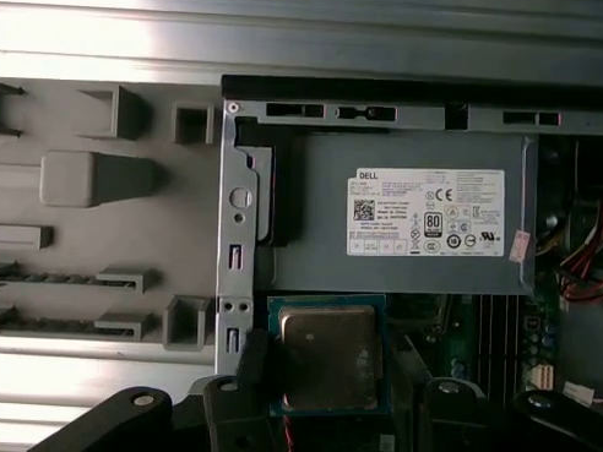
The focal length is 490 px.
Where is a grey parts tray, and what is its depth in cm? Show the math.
Location: (87, 240)
Edges: (75, 336), (84, 83)
Span in pixels = sqrt((84 - 75)**2 + (336 - 83)**2) = 253 px
Real span ~ 19.3 cm
Distance = focal length * real span / span in pixels = 490 * 19.3 / 253 = 37.4 cm
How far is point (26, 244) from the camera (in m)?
0.375
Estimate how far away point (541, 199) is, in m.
0.385
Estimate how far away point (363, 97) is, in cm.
22.7
